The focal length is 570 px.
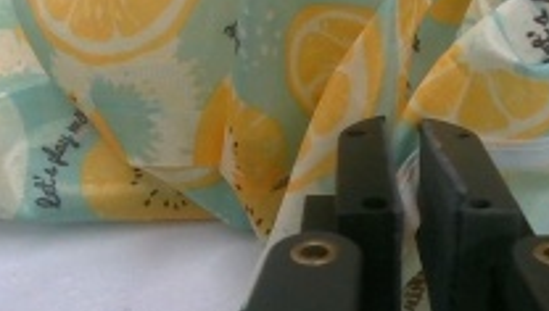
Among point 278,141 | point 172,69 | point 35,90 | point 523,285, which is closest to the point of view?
point 523,285

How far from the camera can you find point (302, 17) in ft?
0.355

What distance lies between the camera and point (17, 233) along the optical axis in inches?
6.35

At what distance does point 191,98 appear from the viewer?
14.4cm

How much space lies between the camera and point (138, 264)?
15.4cm

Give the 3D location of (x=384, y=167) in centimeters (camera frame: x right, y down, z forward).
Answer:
(1.8, 0.2, 9.1)

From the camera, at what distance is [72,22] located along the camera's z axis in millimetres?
149

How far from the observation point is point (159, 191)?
5.97 inches

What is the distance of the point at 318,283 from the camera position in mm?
68

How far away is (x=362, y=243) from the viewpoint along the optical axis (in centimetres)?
7.9

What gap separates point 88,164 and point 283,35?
2.80 inches

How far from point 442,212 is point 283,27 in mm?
47

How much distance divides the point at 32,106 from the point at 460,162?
0.117m

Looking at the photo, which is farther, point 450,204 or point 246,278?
point 246,278

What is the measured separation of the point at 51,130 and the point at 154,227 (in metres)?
0.037

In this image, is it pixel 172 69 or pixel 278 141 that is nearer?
pixel 278 141

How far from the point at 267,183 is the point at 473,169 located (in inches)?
1.96

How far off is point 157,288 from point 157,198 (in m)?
0.023

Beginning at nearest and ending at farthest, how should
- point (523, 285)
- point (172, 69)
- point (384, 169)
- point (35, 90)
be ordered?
point (523, 285), point (384, 169), point (172, 69), point (35, 90)

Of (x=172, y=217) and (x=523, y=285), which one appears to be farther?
(x=172, y=217)

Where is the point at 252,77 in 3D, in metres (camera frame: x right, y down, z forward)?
(-0.004, -0.015, 0.114)

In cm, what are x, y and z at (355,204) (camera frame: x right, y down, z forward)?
(1.2, 0.7, 8.1)

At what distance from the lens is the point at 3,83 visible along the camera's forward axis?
6.50 inches
